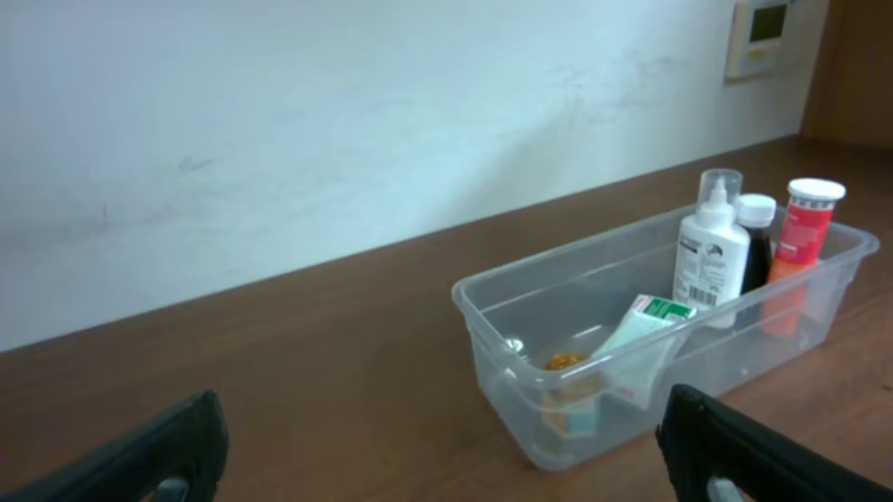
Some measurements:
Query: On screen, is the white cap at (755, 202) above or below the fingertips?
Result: The white cap at (755, 202) appears above the fingertips in the camera image.
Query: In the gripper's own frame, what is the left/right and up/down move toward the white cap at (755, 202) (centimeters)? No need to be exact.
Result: It's 27 cm right and 6 cm down in the gripper's frame.
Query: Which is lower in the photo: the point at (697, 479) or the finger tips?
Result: In the photo, the point at (697, 479) appears lower than the finger tips.
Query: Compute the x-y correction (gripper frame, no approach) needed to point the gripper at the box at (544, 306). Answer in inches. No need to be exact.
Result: In the gripper's own frame, pointing the fingers straight at the box at (544, 306) calls for a shift of 3 in right and 6 in down.
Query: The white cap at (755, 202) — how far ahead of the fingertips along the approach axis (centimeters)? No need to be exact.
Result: 30 cm.
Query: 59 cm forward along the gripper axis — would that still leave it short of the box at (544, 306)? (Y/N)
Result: N
